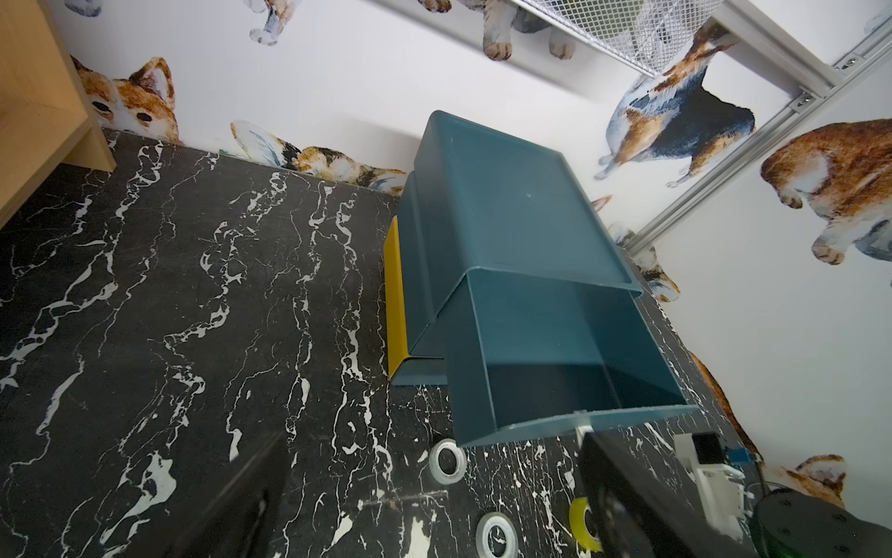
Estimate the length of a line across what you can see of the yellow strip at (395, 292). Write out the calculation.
Physical span ≈ 18.9 cm
Edges: (392, 220), (399, 366)
Apparent span = √((399 - 392)² + (366 - 220)²) = 146 px
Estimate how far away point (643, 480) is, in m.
0.075
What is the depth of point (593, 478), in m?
0.096
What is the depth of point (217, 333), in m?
0.342
